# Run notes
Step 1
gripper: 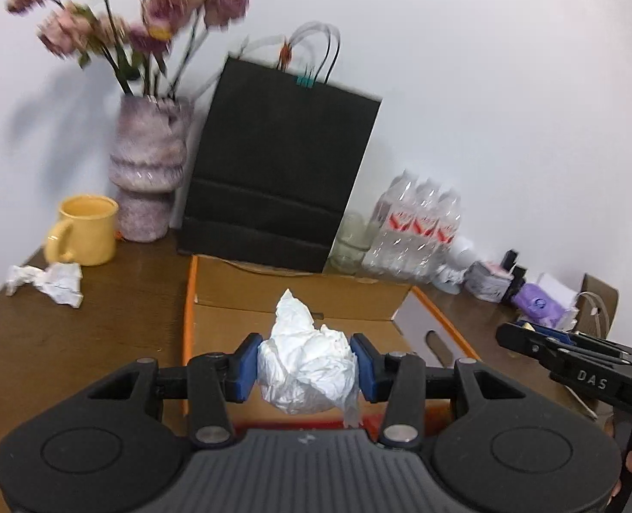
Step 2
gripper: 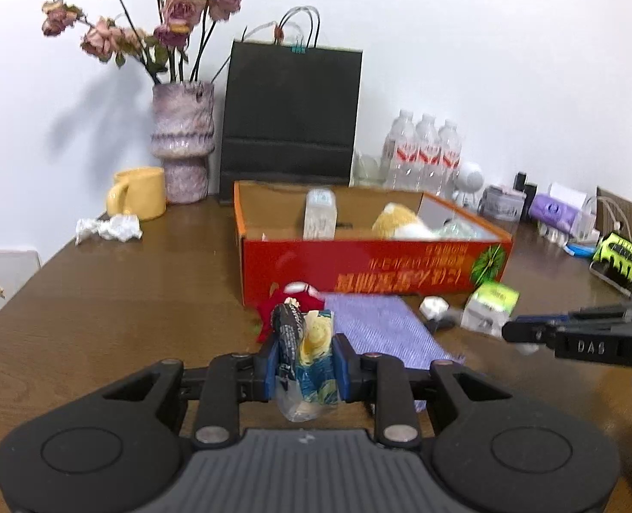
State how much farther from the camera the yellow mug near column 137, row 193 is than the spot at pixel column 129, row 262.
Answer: 113 millimeters
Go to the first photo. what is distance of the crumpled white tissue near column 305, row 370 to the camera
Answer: 116 millimeters
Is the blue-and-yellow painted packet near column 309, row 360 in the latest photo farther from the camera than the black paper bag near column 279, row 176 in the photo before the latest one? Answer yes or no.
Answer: no
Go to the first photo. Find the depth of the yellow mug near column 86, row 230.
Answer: 351 millimeters
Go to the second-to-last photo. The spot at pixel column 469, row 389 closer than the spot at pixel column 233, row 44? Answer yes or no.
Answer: yes
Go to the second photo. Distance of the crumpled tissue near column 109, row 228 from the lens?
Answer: 400 millimeters
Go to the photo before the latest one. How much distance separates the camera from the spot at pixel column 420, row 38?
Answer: 510 millimeters
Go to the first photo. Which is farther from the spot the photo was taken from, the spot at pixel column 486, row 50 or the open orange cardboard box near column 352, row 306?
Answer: the spot at pixel column 486, row 50
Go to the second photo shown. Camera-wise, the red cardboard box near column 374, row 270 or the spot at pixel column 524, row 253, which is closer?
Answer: the red cardboard box near column 374, row 270
